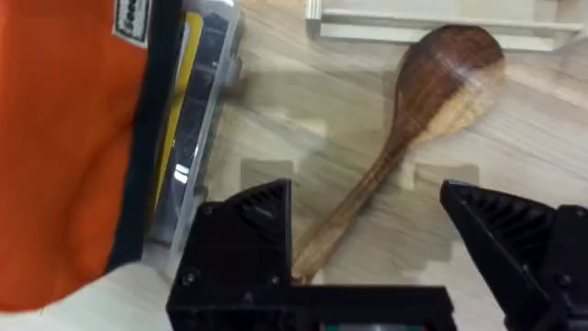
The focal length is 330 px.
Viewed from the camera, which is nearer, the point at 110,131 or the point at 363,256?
the point at 110,131

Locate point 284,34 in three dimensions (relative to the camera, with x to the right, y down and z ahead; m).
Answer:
(-0.005, -0.106, 0.263)

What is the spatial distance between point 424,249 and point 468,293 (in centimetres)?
4.7

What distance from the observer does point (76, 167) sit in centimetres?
17.9

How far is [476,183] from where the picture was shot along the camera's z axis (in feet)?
0.84

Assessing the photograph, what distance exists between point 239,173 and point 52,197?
0.13m

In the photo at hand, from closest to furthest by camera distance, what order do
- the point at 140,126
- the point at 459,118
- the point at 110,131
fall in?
1. the point at 110,131
2. the point at 140,126
3. the point at 459,118

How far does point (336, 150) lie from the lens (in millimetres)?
262

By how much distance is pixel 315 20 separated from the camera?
226 millimetres

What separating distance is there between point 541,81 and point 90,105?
304 mm

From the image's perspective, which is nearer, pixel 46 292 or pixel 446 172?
pixel 46 292

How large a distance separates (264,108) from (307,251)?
117 millimetres

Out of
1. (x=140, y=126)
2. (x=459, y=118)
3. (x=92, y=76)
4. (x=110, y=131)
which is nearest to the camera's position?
(x=92, y=76)

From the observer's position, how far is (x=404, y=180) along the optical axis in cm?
25.9

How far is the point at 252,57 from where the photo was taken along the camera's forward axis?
10.46 inches

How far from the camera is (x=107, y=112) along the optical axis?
0.19 m

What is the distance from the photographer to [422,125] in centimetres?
24.7

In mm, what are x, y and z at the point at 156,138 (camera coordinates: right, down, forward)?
(-91, -21, 227)

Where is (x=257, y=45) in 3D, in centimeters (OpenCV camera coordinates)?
(-2.7, -9.8, 26.5)

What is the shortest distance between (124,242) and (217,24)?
6.26 inches

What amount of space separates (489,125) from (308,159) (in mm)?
140

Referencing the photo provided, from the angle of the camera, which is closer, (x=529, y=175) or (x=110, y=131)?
(x=110, y=131)

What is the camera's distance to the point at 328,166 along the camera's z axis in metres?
0.26
